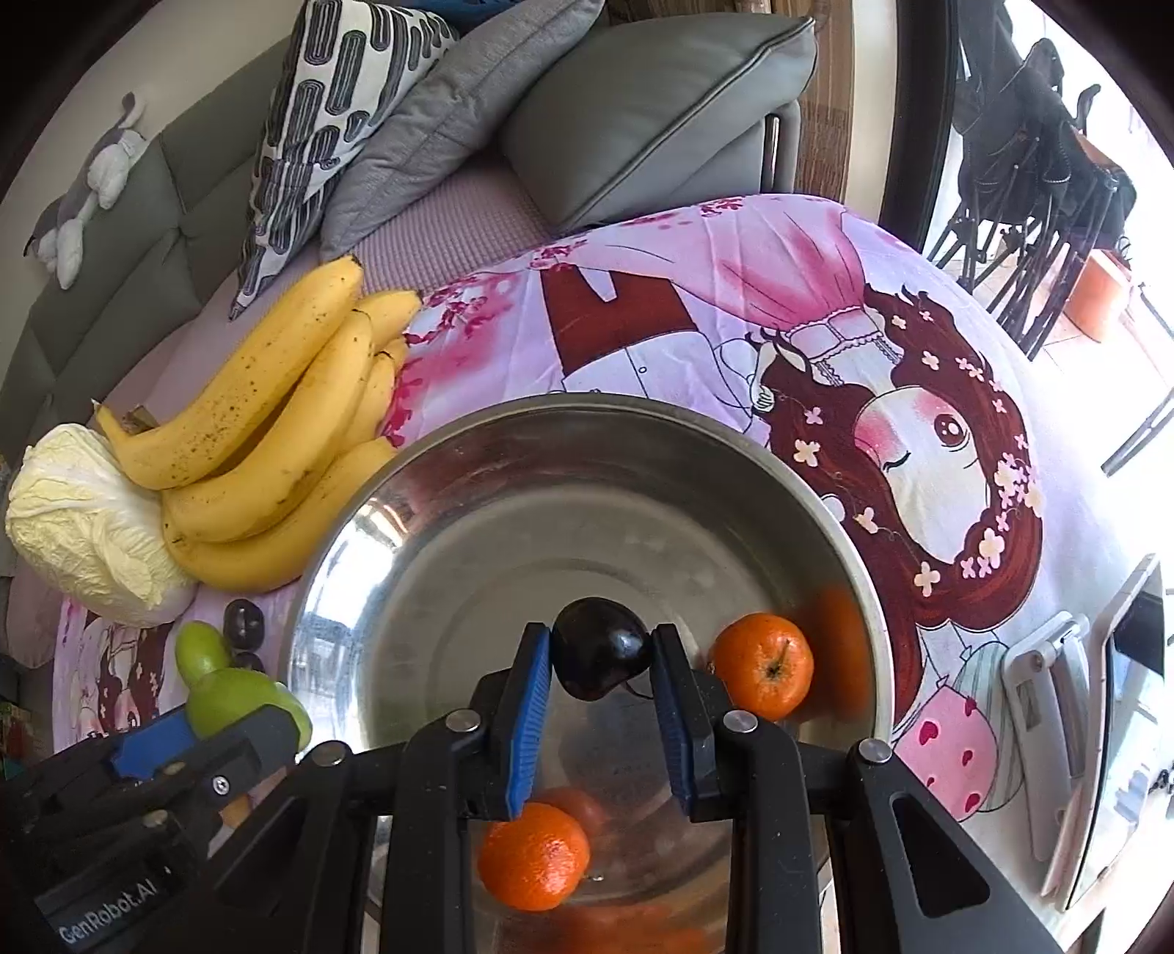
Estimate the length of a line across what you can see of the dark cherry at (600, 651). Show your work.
True size ~ 2.6 cm
Edge pixels: (571, 603), (621, 684)
Size in the image = sqrt((621 - 571)**2 + (684 - 603)**2) = 95 px
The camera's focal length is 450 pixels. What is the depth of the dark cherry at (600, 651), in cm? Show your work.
Depth = focal length * true size / size in the image = 450 * 2.6 / 95 = 12.3 cm
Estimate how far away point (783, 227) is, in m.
0.267
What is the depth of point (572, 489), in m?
0.199
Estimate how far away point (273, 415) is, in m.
0.189
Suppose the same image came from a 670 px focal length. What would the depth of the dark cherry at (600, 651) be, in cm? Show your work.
Depth = focal length * true size / size in the image = 670 * 2.6 / 95 = 18.3 cm
